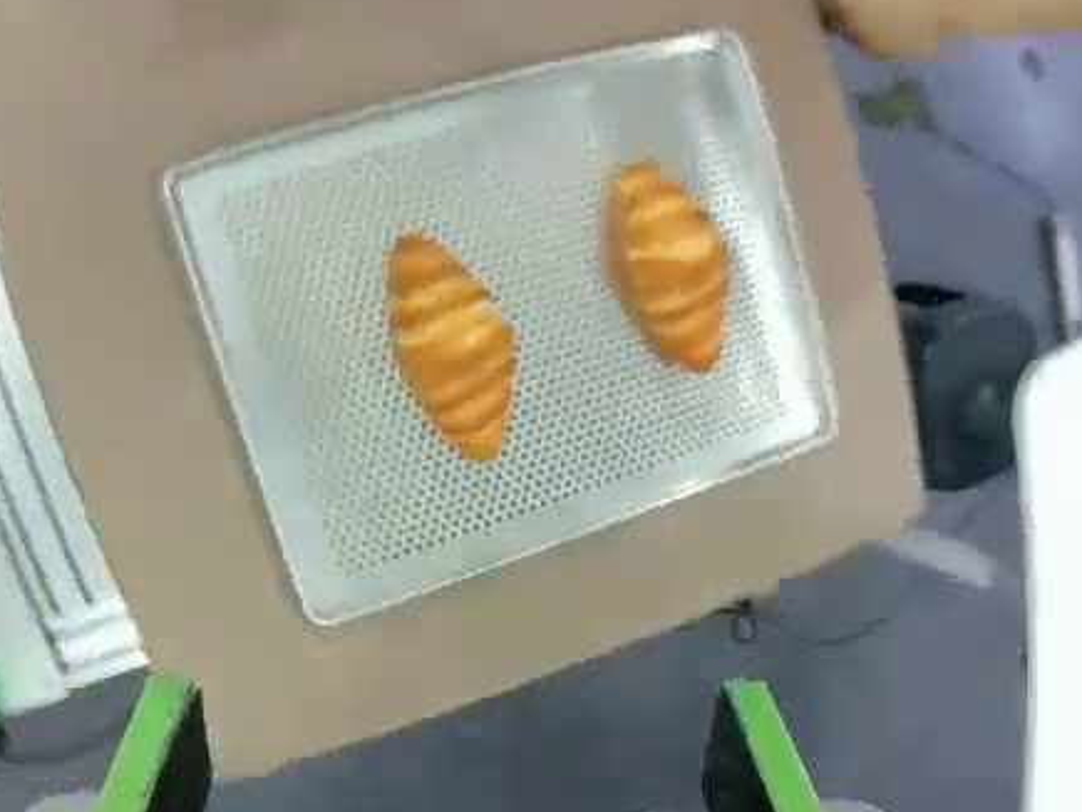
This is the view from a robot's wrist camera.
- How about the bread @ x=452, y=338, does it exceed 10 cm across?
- no
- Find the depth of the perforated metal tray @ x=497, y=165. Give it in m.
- 0.561 m
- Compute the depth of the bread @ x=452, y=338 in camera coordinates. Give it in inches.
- 20.6 in
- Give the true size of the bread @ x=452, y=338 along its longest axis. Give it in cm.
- 12.8 cm
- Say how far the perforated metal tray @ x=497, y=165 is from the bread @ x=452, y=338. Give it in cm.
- 12.6 cm
